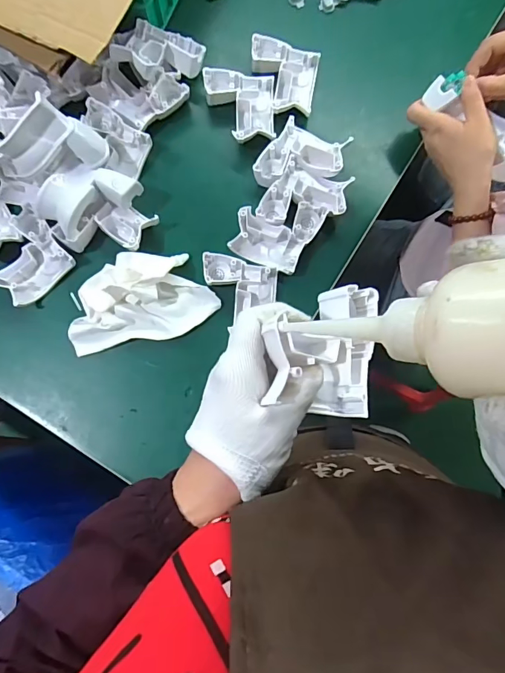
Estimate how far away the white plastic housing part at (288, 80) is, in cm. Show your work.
Edges: (277, 39), (277, 114)
Actual span: about 10.4 cm
Span in pixels = 114 - 39 = 75 px
Focal length: about 430 px
Depth = focal length * actual span / span in pixels = 430 * 10.4 / 75 = 59.6 cm
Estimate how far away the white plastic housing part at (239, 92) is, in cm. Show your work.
Edges: (238, 71), (239, 143)
Actual span: about 9.7 cm
Span in pixels = sqrt((239 - 238)^2 + (143 - 71)^2) = 72 px
Depth = focal length * actual span / span in pixels = 430 * 9.7 / 72 = 57.9 cm
